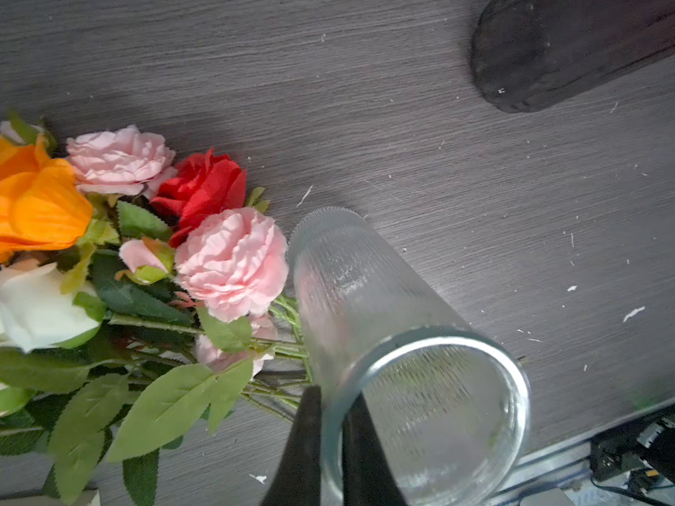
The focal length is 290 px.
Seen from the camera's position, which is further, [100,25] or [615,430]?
[615,430]

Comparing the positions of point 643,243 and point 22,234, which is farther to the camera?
point 643,243

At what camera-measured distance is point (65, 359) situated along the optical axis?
0.613 feet

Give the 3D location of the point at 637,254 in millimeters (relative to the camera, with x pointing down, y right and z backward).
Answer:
(1, 370, -365)

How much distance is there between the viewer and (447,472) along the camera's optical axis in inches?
4.14

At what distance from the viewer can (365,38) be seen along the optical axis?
242mm

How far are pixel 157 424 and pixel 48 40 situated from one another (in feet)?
0.873

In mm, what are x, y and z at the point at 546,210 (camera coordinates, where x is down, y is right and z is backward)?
(-45, 229, -322)

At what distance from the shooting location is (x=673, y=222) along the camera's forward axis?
36.5cm

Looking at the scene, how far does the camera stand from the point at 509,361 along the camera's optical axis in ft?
0.302

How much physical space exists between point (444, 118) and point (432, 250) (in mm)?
121

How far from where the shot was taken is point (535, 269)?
1.105ft

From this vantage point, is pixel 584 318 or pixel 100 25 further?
pixel 584 318

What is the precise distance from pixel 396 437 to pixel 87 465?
24.6 cm

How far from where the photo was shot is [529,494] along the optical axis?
1.384 feet

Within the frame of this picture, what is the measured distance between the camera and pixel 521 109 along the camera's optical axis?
26.5 centimetres

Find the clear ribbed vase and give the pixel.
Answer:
(376,298)

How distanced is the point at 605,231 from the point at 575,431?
0.867 ft
